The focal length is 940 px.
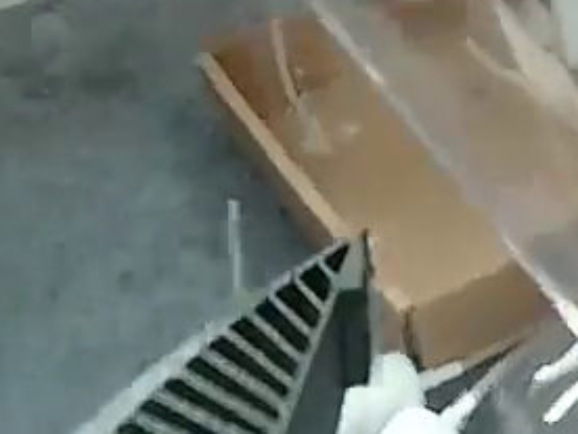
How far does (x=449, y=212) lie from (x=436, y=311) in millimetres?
75

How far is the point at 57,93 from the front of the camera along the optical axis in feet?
1.39

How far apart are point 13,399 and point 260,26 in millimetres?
150

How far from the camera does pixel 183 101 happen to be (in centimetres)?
40.2

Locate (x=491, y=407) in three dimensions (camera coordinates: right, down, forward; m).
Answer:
(0.058, 0.055, 0.275)

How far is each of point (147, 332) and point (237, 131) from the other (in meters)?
0.08

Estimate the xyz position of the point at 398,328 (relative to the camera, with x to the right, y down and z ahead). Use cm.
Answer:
(3.1, 3.1, 26.5)

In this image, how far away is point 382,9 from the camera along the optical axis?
4.38 inches

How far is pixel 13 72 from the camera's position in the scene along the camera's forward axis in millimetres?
443

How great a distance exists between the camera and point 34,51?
1.481 ft

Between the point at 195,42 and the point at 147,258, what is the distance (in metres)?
0.12

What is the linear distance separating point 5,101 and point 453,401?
9.87 inches

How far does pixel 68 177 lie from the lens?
0.39m

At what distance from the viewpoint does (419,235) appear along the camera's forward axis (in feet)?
1.06

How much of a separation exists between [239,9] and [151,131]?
83 mm

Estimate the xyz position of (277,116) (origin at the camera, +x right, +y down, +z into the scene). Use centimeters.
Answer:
(-0.5, -4.0, 37.5)

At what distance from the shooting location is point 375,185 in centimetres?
34.3

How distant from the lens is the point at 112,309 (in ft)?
1.10

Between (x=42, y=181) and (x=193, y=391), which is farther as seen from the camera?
(x=42, y=181)
